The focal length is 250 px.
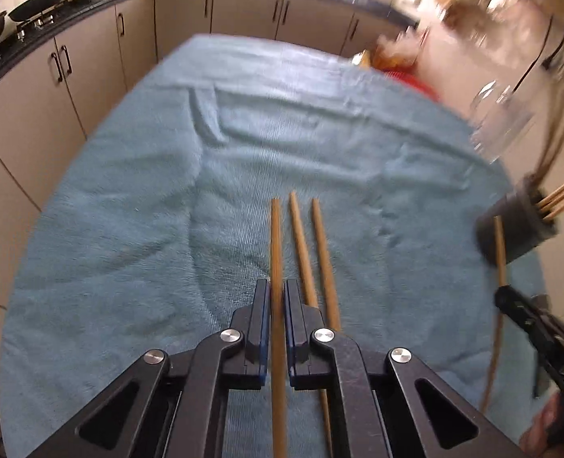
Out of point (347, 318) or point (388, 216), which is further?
point (388, 216)

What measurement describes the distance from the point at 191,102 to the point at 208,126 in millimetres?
53

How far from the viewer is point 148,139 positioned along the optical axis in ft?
0.669

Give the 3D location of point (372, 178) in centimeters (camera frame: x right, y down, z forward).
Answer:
(9.2, -5.1, 23.8)

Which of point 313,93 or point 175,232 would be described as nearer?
point 175,232

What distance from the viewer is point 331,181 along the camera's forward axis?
8.79 inches

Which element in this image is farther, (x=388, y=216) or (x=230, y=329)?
(x=388, y=216)

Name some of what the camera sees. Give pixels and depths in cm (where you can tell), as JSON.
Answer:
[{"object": "wooden chopstick", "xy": [276, 244]}, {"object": "blue cloth", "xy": [138, 204], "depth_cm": 17.1}]

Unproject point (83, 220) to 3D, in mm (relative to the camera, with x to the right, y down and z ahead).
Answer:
(-159, -5, 151)

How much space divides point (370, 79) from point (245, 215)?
0.378m

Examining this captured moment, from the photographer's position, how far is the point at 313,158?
23.3 cm

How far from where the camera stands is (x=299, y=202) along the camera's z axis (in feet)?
0.668

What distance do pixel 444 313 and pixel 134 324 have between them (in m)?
0.249

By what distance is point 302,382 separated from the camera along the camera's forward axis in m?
0.067

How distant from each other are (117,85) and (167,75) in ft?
3.340

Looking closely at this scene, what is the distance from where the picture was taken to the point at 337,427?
0.045 m

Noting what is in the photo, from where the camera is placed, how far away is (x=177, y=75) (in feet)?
0.881

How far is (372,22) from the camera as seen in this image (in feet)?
2.900
